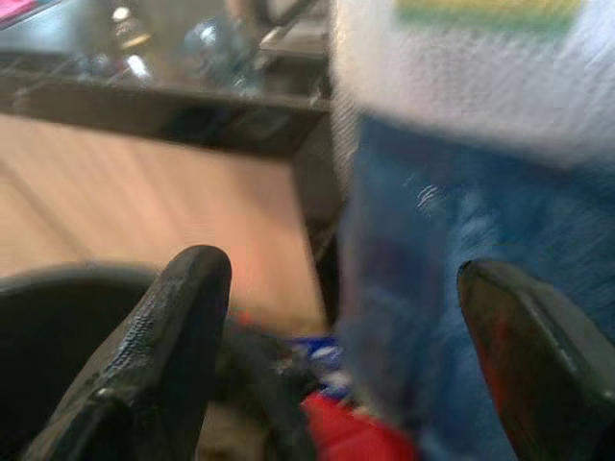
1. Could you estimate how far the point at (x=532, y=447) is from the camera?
Estimated at 70mm.
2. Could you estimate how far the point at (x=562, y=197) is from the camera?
Estimated at 238mm.
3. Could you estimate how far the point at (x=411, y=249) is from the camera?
Estimated at 342mm.
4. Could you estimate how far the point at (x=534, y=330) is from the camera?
Estimated at 68mm.
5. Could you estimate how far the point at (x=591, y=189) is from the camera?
Estimated at 224mm.
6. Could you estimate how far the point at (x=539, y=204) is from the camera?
Estimated at 248mm.
